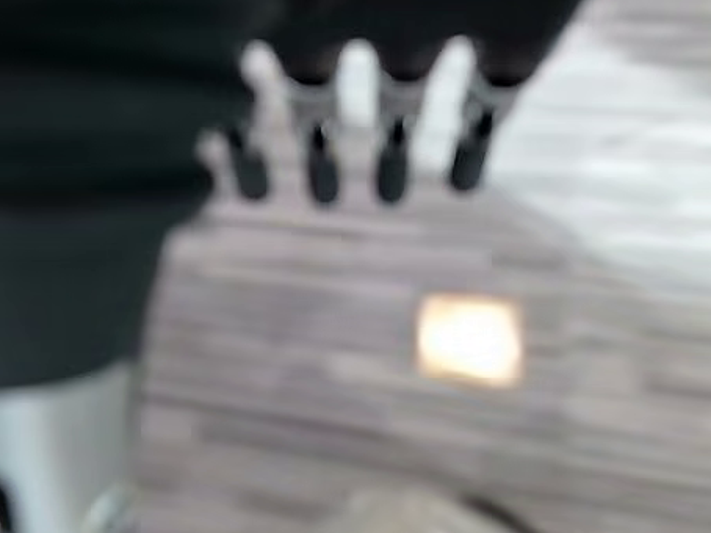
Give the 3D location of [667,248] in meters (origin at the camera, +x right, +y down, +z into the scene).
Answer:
(0.360, -0.021, 0.563)

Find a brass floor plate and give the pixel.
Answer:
(469, 339)

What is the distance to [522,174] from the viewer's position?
632 mm

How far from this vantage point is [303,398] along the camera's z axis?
0.591m

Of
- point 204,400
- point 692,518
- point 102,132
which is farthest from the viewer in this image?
point 204,400

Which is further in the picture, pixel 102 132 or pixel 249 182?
pixel 249 182

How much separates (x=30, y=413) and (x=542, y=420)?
54.2 centimetres

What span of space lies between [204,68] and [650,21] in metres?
0.802

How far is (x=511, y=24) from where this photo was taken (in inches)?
3.42

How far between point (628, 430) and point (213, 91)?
574mm

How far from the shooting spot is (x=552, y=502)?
504 millimetres

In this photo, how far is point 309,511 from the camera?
55.5 centimetres

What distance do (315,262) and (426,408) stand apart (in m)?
0.231

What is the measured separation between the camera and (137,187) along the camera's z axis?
6.4cm

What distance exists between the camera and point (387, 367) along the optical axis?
58.1 centimetres

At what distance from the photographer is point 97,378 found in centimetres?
7.7

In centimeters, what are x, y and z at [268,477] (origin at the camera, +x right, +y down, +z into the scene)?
(-10.1, 24.6, 57.5)

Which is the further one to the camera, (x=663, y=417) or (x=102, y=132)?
(x=663, y=417)
